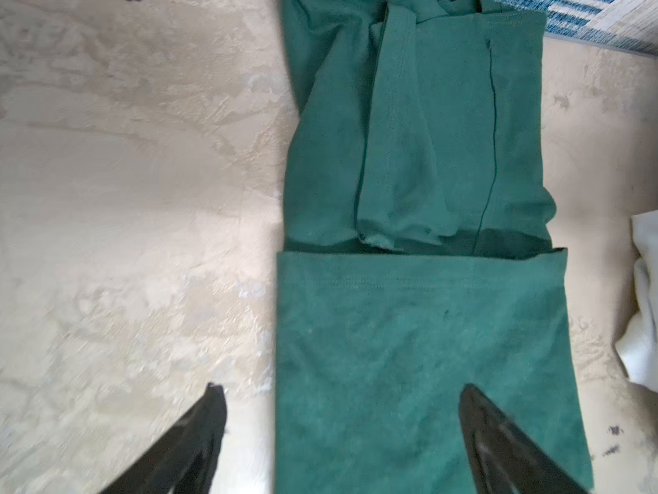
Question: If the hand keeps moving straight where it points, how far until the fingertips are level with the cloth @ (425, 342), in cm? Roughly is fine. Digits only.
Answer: 10

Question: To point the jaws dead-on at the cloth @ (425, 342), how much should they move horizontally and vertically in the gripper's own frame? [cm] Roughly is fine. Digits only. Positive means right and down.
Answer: +7, +8

